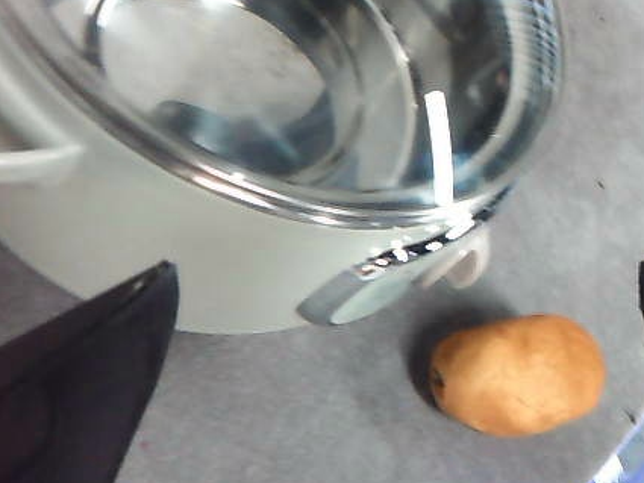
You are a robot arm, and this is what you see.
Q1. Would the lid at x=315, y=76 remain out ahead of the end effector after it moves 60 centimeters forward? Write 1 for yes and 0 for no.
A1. 0

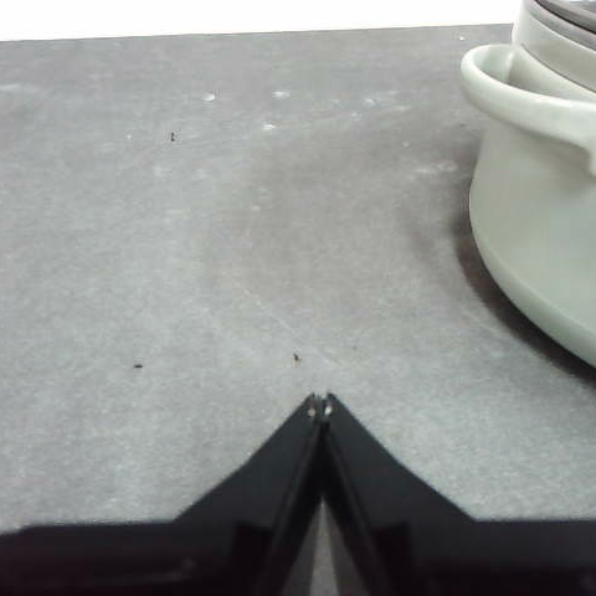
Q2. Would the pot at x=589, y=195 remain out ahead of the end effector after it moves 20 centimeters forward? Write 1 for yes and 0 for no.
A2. 0

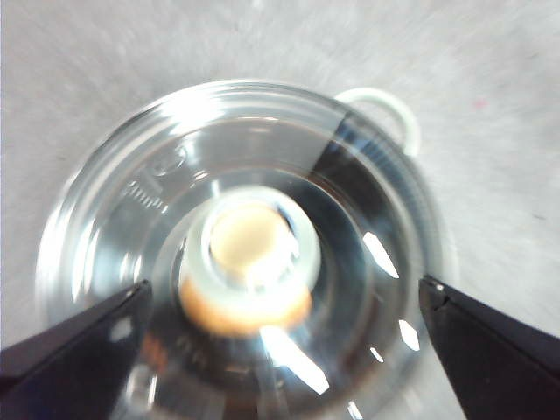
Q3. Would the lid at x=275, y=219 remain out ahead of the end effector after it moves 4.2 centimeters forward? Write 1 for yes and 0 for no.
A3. 1

